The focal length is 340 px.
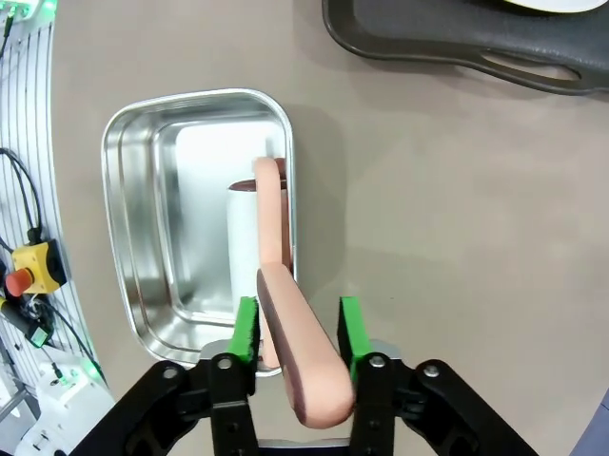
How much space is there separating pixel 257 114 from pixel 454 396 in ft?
0.670

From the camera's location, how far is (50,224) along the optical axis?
0.458 m

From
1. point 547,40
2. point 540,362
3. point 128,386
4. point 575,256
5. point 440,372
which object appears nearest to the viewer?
point 440,372

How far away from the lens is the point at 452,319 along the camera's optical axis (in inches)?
9.97

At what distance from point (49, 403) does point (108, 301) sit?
40.7cm

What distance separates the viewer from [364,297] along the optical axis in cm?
25.8

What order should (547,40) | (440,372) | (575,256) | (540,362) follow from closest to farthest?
(440,372) → (547,40) → (575,256) → (540,362)

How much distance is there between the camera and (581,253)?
0.727ft

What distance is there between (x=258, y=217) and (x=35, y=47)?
538 millimetres

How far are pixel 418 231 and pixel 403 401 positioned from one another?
154 millimetres

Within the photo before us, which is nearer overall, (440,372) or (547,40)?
(440,372)

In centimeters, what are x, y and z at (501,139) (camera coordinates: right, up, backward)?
(13.8, 6.7, -21.0)

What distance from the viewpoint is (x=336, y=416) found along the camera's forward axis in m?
0.099

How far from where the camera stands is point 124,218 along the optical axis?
217 mm

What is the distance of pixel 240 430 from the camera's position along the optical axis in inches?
3.10

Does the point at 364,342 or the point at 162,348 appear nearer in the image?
the point at 364,342

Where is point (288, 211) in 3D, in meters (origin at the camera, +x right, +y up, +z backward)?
(-0.010, 0.013, -0.194)

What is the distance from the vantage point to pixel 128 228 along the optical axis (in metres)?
0.224

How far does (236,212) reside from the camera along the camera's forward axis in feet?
0.664

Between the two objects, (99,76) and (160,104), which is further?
(99,76)

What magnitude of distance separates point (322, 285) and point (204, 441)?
0.820 feet

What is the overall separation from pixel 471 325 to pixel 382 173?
0.144m

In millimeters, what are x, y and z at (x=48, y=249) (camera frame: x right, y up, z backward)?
(-412, -25, -445)
